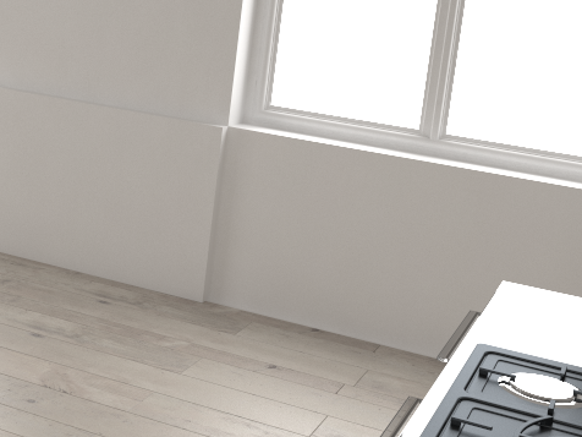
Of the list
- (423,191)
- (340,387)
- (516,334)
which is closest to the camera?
(516,334)

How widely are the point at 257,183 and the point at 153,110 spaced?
0.61 meters

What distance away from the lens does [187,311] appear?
16.0 ft

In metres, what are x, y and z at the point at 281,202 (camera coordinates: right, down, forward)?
(-0.04, -0.07, 4.90)

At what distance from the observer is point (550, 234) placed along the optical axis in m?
4.54

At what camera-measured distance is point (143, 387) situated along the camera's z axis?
3.99 meters

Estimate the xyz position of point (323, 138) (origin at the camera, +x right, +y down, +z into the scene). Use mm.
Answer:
(144, -360, 4903)

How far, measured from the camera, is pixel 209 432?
3.70 metres

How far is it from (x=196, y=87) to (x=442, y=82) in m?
1.11

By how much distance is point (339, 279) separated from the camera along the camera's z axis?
4.87 metres

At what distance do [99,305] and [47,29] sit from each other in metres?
1.39

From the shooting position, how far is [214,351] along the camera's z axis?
175 inches

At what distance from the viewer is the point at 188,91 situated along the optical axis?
495 cm

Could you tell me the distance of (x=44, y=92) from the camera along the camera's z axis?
5205 mm

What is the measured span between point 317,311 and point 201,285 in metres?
0.55

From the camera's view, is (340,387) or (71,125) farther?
(71,125)

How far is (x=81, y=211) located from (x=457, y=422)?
367cm

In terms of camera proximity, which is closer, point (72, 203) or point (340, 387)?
point (340, 387)

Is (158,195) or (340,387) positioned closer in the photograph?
(340,387)

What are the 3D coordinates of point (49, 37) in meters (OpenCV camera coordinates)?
(-1.18, -0.88, 5.15)

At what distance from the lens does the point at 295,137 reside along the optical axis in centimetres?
483

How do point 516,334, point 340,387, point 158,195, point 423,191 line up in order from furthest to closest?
1. point 158,195
2. point 423,191
3. point 340,387
4. point 516,334

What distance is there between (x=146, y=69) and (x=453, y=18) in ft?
4.66
